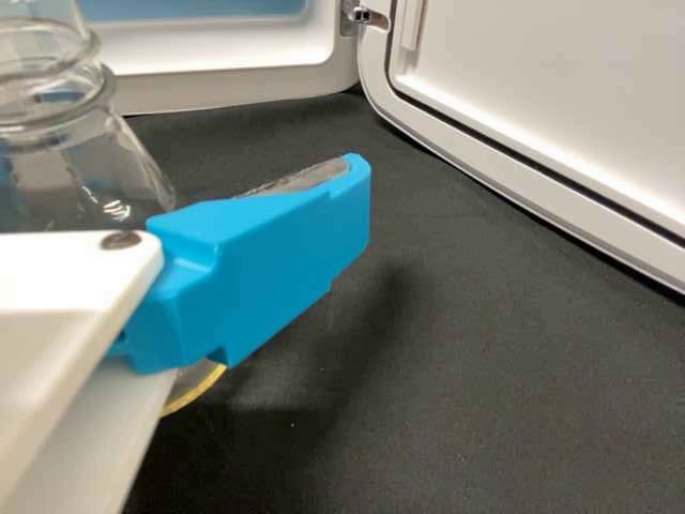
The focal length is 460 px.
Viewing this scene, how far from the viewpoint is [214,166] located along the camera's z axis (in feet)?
0.88

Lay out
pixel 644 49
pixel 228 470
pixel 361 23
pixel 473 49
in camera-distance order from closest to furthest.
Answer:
pixel 228 470 < pixel 644 49 < pixel 473 49 < pixel 361 23

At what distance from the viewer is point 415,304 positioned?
7.96 inches

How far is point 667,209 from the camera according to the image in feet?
0.62

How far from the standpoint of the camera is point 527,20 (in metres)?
0.21

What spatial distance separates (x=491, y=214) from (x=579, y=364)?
0.09 m

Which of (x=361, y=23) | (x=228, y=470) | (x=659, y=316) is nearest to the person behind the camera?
(x=228, y=470)

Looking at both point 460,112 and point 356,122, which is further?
point 356,122

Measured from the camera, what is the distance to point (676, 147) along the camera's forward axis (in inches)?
7.10

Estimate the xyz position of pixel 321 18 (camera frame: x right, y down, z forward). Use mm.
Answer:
(-11, -159, 312)

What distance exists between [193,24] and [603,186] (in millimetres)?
286

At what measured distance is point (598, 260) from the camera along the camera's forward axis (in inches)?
8.82

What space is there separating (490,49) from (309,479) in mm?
204

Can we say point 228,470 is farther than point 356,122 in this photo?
No

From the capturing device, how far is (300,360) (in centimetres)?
18.2

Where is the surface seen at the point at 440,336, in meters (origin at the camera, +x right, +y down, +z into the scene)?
(0.042, 0.032, 0.191)

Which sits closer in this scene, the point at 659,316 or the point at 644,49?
the point at 644,49

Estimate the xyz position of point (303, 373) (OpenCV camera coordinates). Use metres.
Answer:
(-0.013, 0.044, 0.178)

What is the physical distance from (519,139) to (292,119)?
0.14 metres

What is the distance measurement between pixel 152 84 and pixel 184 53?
0.04 m

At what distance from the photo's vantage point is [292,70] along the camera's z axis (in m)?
0.30

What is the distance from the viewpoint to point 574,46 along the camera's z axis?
7.69 inches

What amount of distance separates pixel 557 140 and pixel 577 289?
0.226ft
